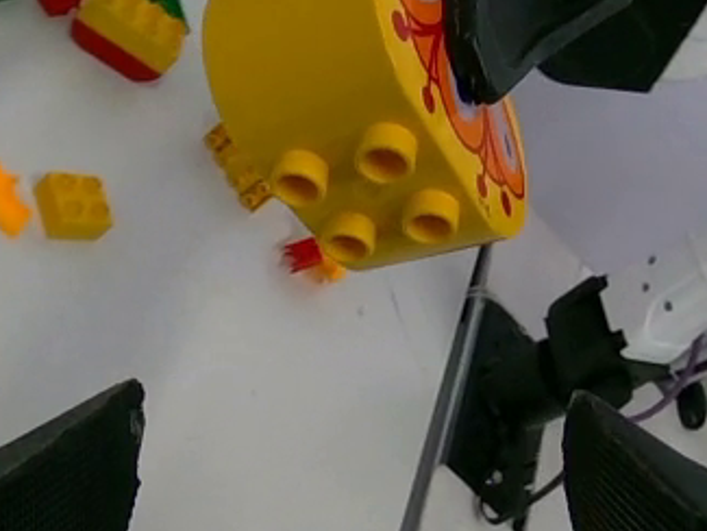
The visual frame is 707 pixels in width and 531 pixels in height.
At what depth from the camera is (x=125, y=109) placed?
0.55 m

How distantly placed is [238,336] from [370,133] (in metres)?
0.42

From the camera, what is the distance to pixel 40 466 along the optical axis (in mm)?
107

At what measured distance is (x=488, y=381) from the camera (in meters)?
0.67

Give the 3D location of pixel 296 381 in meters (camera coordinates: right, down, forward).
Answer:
(-0.036, 0.075, 0.550)

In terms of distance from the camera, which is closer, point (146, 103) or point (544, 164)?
point (146, 103)

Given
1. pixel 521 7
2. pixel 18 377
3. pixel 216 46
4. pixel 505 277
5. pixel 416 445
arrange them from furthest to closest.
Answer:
pixel 505 277 > pixel 416 445 > pixel 18 377 > pixel 521 7 > pixel 216 46

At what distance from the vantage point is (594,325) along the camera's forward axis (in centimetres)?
59.7

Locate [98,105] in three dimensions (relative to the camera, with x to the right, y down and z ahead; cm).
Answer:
(-15.8, -9.9, 53.9)

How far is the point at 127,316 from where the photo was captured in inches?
18.76

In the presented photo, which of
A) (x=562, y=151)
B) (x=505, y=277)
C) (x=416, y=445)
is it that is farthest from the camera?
(x=562, y=151)

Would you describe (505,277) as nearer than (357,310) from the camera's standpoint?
No

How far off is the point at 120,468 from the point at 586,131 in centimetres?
77.5

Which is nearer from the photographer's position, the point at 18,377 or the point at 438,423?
the point at 18,377

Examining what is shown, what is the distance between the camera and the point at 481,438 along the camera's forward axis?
64.3 cm

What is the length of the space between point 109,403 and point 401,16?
0.245 ft

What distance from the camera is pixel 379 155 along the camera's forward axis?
5.03 inches

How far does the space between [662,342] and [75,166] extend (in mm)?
390

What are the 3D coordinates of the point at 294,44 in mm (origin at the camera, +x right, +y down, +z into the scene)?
(-8, -32, 125)

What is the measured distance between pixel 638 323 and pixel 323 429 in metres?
0.22

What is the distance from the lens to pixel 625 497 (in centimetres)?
10.8

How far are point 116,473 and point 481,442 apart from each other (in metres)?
0.53

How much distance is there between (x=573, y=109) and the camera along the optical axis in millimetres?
837
